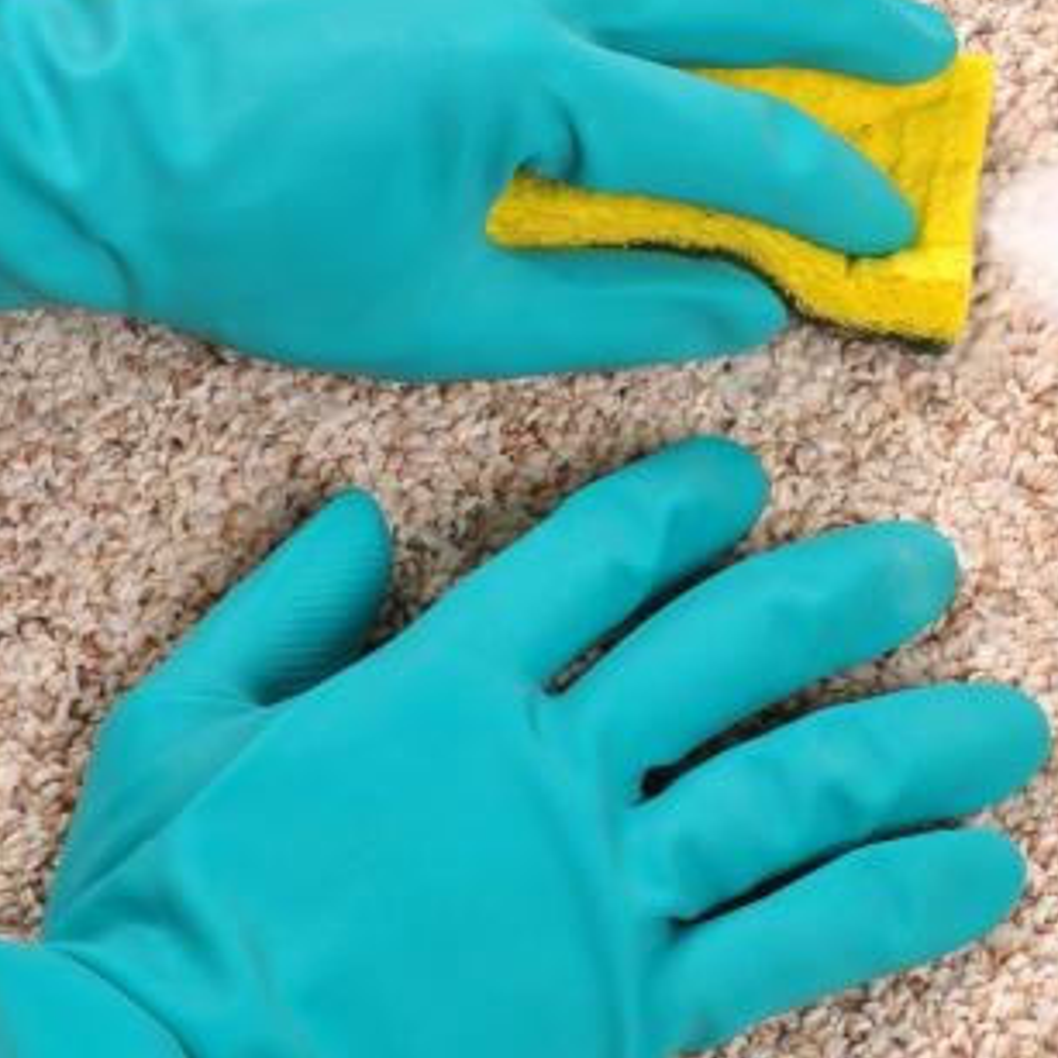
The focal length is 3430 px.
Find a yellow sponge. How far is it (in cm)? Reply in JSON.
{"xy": [787, 260], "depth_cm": 68.4}
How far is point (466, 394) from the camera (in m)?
0.708
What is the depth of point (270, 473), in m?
0.707
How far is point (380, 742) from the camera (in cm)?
66.7
